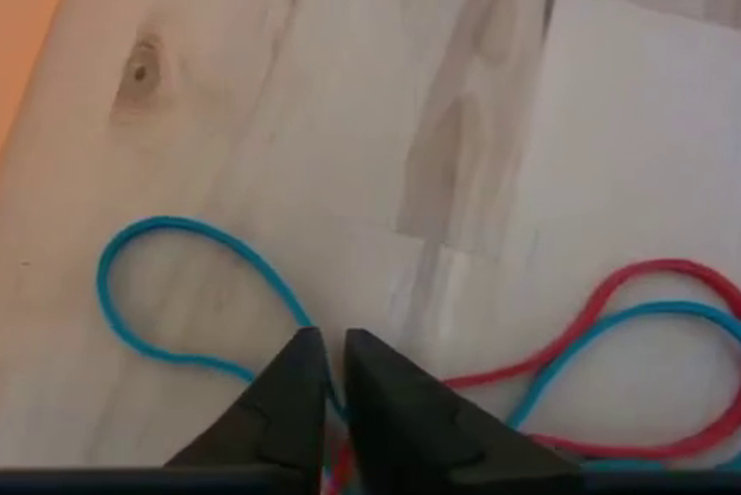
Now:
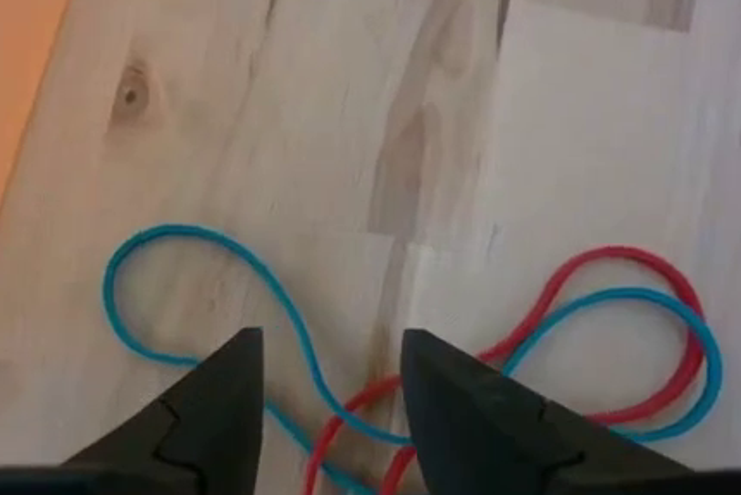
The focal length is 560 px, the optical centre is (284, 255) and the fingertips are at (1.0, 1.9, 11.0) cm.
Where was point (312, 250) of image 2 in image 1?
[334, 250]
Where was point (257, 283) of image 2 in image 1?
[267, 283]
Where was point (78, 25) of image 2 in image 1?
out of view
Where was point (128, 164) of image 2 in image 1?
[133, 147]
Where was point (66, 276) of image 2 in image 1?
[56, 268]
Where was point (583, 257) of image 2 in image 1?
[632, 269]
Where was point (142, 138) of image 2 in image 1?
[150, 119]
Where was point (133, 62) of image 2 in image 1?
[145, 37]
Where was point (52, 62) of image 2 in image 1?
[55, 33]
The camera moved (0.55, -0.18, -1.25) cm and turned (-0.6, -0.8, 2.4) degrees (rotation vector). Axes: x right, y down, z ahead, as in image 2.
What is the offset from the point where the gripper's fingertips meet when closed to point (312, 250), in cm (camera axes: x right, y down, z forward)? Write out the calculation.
Match in image 1: (334, 250)
Lens distortion: small
Corrected for the turn = (334, 250) rotated by (0.6, 0.8, -2.4) degrees = (342, 242)
Shift in x = 342 - 312 = 30 px
Pixels from centre = 342 - 284 = 58 px
Depth = (focal length * move right - pixels from centre * move ahead) / shift = (560 * 0.55 - 58 * (-1.25)) / 30 = (308 - (-72.5)) / 30 = 380.5 / 30 = 12.7 cm
Right of the camera = (x - centre x) * depth / focal length = (312 - 284) * 12.7 / 560 = 0.6 cm
Down from the camera = (y - centre y) * depth / focal length = (250 - 255) * 12.7 / 560 = -0.1 cm
Offset = (right, down, depth) - fingertips = (0.6, -0.1, 12.7) - (1.0, 1.9, 11.0) = (-0.4, -2.0, 1.7) cm
Between the fingers? no
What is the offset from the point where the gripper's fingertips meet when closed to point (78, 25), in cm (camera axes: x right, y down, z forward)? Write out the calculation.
Match in image 1: out of view, so can't triangulate
Depth by eye: about 13.6 cm
Right of the camera = (x - centre x) * depth / focal length = (78 - 284) * 13.6 / 560 = -5.0 cm
Down from the camera = (y - centre y) * depth / focal length = (25 - 255) * 13.6 / 560 = -5.6 cm
Offset = (right, down, depth) - fingertips = (-5.0, -5.6, 13.6) - (1.0, 1.9, 11.0) = (-6.0, -7.5, 2.6) cm
Between the fingers? no
